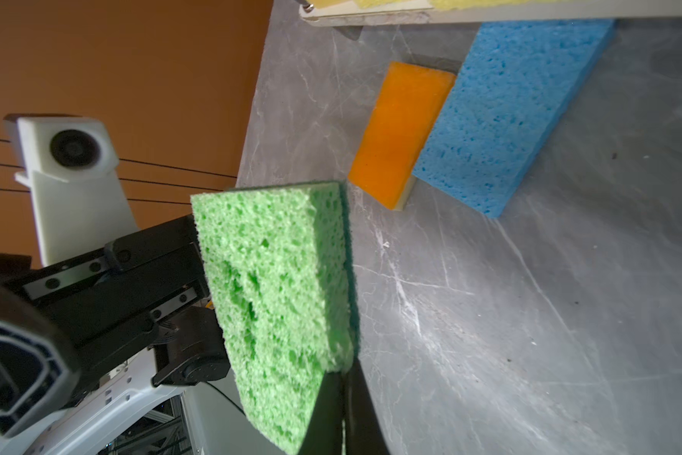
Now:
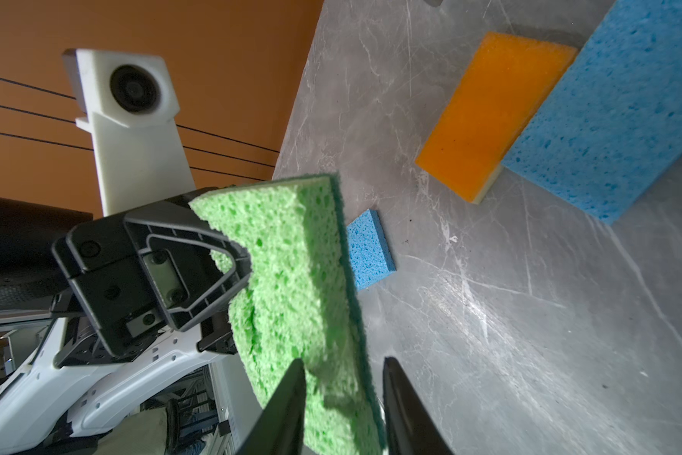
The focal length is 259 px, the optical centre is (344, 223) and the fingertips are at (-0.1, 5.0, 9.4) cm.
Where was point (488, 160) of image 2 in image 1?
[402, 171]
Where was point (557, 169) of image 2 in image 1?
[451, 175]
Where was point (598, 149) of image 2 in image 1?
[477, 155]
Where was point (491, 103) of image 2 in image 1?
[398, 122]
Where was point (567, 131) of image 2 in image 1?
[455, 142]
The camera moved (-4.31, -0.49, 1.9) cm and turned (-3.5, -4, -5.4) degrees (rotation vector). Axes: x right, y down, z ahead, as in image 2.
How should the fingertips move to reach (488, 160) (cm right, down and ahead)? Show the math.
In image 1: (402, 171)
Lens distortion: small
With the camera's turn undone = (402, 171) rotated by (3.5, 4, 5.4) degrees = (428, 160)
Parallax in x = 428 - 488 = -60 px
Pixels from centre = 428 - 344 = 84 px
Depth = (focal length * move right - pixels from centre * move ahead) / parallax = (259 * (-4.31) - 84 * 1.9) / (-60) = (-1116.29 - 159.6) / (-60) = -1275.89 / (-60) = 21.3 cm
Right of the camera ≈ 12.0 cm
Down from the camera ≈ -4.8 cm
Offset = (right, down, depth) - fingertips = (12.0, -4.8, 21.3) - (-0.1, 5.0, 9.4) = (12.1, -9.8, 11.9) cm
Between the fingers? no
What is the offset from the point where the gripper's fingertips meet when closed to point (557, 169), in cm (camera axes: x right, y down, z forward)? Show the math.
In image 1: (451, 175)
Lens distortion: small
With the camera's turn undone = (451, 175) rotated by (3.5, 4, 5.4) degrees = (479, 168)
Parallax in x = 479 - 557 = -78 px
Pixels from centre = 479 - 344 = 135 px
Depth = (focal length * move right - pixels from centre * move ahead) / parallax = (259 * (-4.31) - 135 * 1.9) / (-78) = (-1116.29 - 256.5) / (-78) = -1372.79 / (-78) = 17.6 cm
Right of the camera ≈ 14.6 cm
Down from the camera ≈ -3.4 cm
Offset = (right, down, depth) - fingertips = (14.6, -3.4, 17.6) - (-0.1, 5.0, 9.4) = (14.7, -8.4, 8.2) cm
Between the fingers? no
